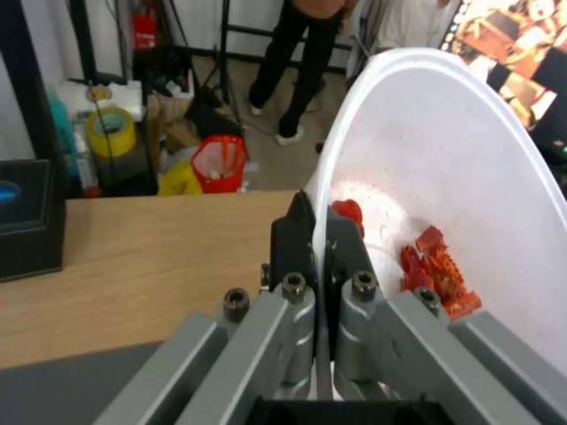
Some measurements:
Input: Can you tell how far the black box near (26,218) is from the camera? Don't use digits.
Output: Forty-three centimetres.
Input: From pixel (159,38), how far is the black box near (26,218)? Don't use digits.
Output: Two hundred seven centimetres.
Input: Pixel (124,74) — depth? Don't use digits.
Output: One hundred fifty-two centimetres.
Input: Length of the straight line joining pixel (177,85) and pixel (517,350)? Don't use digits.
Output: Two hundred ten centimetres.
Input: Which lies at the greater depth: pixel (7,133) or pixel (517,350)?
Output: Pixel (7,133).
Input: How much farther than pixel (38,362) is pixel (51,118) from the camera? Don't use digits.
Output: Twenty-one centimetres.
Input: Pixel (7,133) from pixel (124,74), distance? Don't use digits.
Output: Ninety-eight centimetres.
